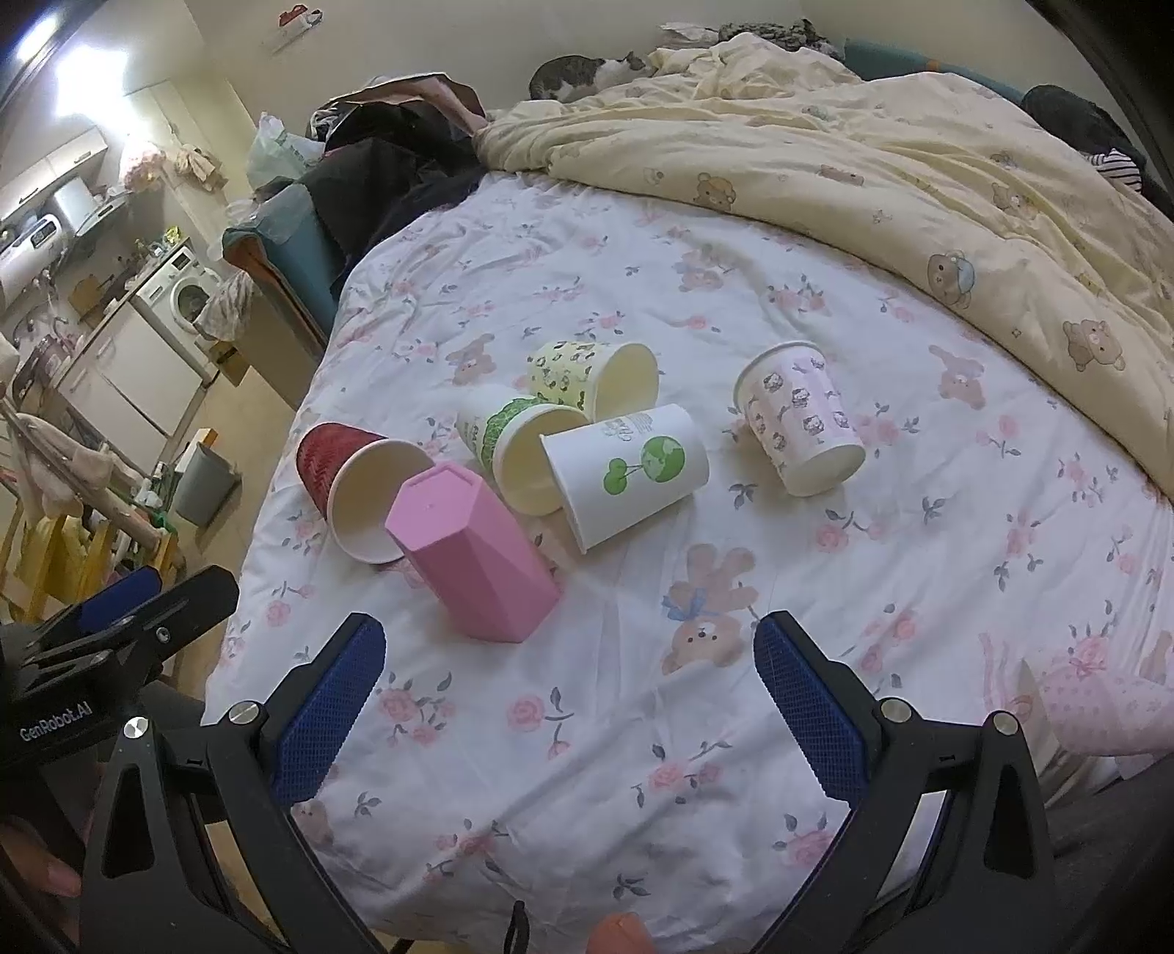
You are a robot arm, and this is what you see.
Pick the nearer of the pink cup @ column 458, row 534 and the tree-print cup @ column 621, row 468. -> I'd say the pink cup.
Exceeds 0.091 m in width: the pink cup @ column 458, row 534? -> No.
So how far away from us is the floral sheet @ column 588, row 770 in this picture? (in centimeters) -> Looks like 19 cm.
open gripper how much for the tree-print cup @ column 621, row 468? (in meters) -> 0.06 m
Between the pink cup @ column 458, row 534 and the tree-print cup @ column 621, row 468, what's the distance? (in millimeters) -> 88 mm or so.
